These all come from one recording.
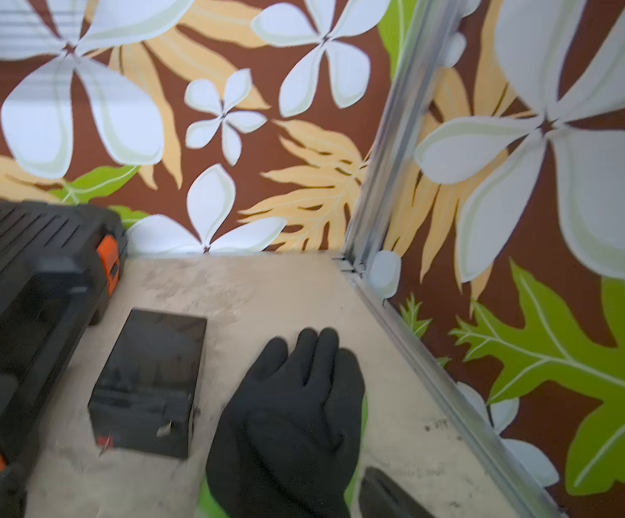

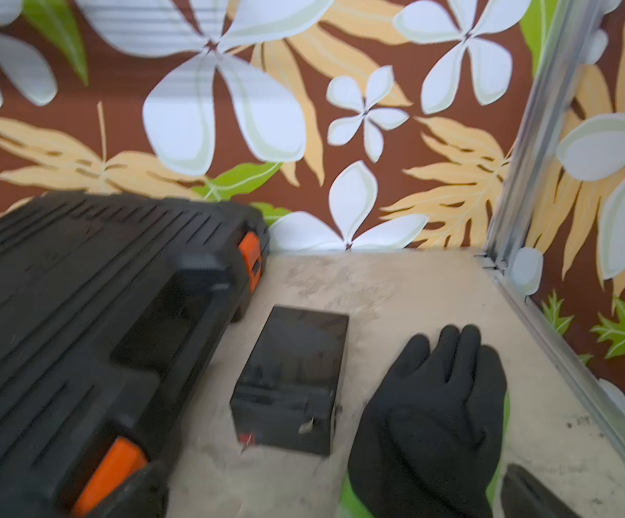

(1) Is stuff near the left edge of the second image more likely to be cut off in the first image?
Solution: yes
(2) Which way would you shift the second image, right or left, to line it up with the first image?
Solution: left
